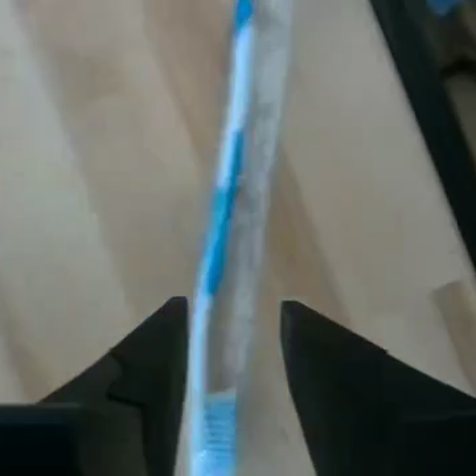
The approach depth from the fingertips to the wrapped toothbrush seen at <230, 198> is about 10.3 centimeters.
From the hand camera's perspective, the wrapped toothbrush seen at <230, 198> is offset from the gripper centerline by 0.5 centimeters up.
